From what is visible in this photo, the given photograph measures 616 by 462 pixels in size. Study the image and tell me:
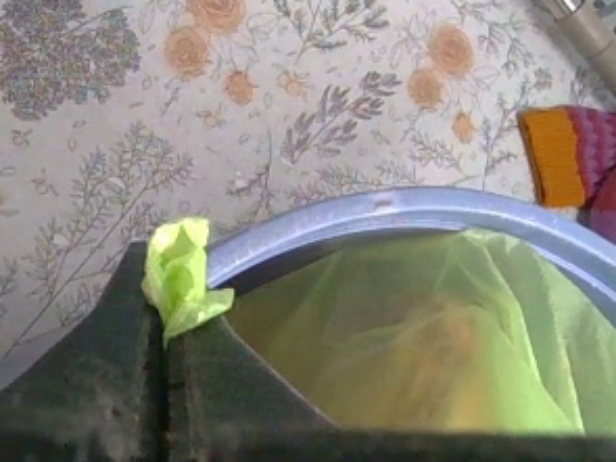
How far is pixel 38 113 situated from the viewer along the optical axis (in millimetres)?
420

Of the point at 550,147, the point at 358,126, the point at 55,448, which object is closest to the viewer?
the point at 55,448

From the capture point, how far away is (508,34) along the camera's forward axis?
62.9 cm

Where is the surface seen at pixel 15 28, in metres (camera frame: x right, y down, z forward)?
(-0.159, -0.111, 0.419)

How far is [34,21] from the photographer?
426mm

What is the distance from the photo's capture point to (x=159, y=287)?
0.394 feet

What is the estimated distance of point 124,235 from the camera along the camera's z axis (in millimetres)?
438

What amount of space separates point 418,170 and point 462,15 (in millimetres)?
132

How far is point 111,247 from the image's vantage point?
43.3cm

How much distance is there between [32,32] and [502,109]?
0.34 meters

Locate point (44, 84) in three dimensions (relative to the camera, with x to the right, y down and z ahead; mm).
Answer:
(-143, -80, 424)

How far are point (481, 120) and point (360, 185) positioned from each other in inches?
4.81

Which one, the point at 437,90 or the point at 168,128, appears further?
the point at 437,90

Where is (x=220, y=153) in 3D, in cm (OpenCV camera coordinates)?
(-5.2, -4.6, 47.8)

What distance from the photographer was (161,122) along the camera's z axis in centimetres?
46.0

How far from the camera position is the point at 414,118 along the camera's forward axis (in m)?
0.56

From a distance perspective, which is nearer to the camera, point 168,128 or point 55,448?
point 55,448

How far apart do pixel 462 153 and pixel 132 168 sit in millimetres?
245

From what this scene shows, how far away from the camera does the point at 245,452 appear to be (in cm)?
3.7

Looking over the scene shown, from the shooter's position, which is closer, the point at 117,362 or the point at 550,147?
the point at 117,362

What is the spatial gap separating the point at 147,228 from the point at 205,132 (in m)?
0.07

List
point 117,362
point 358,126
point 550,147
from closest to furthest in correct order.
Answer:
1. point 117,362
2. point 358,126
3. point 550,147

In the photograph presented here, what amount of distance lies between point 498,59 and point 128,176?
31.0 cm
